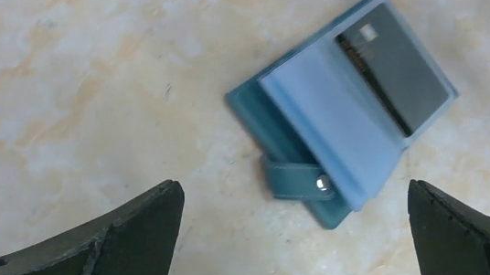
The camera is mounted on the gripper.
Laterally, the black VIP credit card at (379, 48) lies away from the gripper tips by 0.060 meters right.
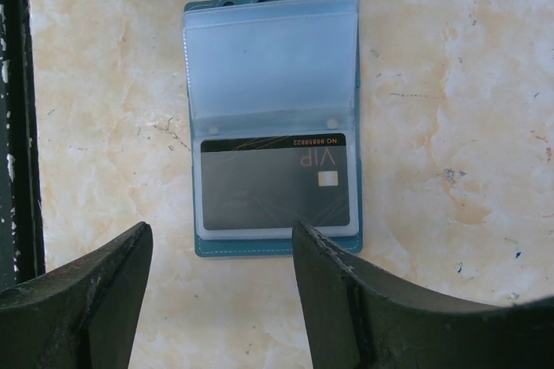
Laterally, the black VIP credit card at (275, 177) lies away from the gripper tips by 0.030 meters right.
